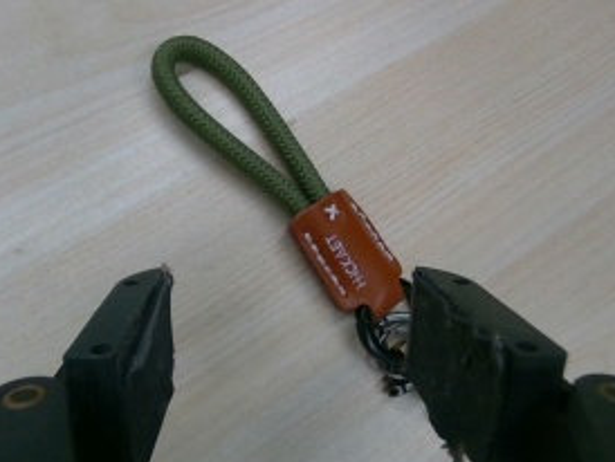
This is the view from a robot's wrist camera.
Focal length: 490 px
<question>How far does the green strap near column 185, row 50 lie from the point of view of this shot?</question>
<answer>5.8 inches</answer>
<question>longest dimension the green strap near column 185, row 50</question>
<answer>2.6 inches</answer>
